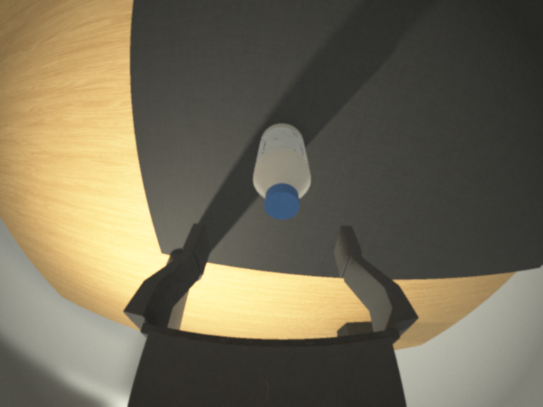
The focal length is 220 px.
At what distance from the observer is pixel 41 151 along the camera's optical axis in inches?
42.46

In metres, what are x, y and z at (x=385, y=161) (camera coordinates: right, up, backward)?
(0.171, 0.063, -0.300)

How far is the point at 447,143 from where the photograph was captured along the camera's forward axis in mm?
269

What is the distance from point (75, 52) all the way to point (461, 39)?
5.273 feet

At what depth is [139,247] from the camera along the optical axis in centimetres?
167.8

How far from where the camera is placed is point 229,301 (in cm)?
215.0

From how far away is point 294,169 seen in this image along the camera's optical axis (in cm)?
19.9

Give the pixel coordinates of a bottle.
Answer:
(281, 170)

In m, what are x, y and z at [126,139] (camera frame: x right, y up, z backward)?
(-0.842, 0.370, -1.070)

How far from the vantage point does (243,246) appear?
0.426 metres

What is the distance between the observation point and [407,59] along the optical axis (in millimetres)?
206

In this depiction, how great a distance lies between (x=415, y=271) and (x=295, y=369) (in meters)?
0.568

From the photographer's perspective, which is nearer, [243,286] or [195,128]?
[195,128]

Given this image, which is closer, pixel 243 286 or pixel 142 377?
pixel 142 377

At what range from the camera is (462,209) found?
34.9 cm

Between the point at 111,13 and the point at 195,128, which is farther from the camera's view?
the point at 111,13

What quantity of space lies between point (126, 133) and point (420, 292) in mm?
3078

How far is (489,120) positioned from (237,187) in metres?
0.450
